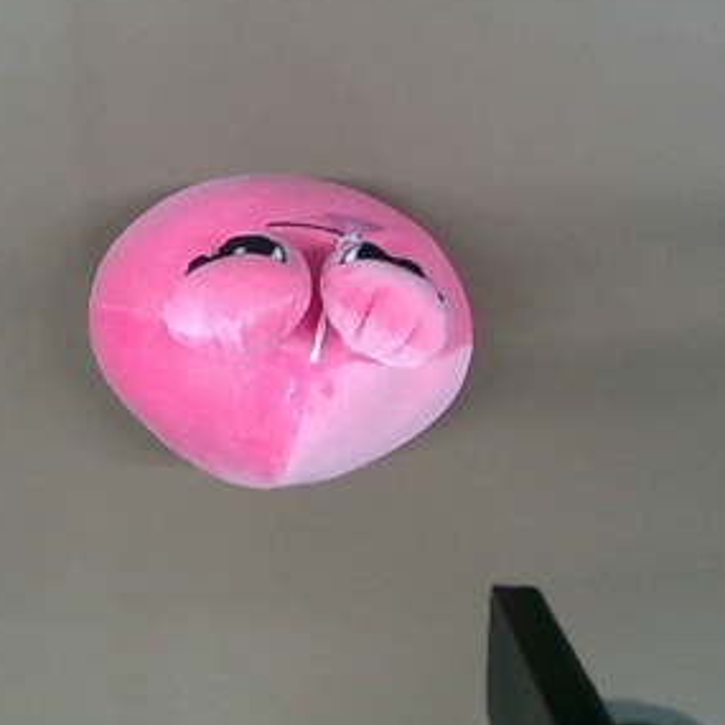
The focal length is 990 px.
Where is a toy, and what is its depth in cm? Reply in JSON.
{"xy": [278, 324], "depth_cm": 36.3}
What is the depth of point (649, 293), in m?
0.555
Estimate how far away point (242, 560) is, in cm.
59.2
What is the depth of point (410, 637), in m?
0.602
